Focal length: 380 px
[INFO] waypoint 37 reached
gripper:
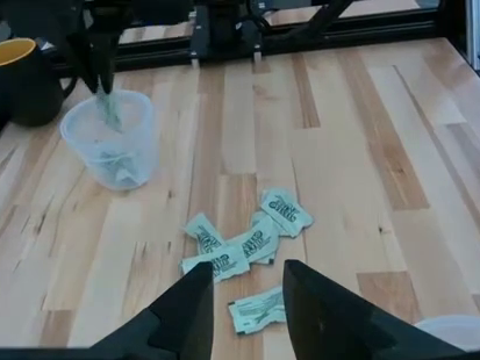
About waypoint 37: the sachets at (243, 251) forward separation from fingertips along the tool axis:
243 mm.
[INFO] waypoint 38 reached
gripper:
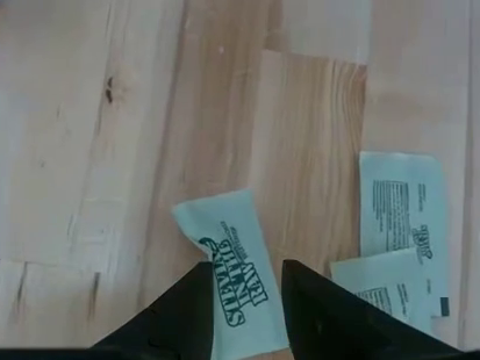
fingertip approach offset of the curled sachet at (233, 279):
21 mm.
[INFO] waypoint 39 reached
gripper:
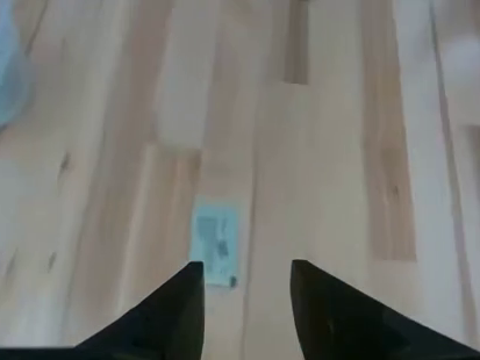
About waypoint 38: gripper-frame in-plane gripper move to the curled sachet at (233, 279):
5 mm to the left / 12 mm down.
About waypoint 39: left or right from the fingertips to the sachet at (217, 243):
Left.
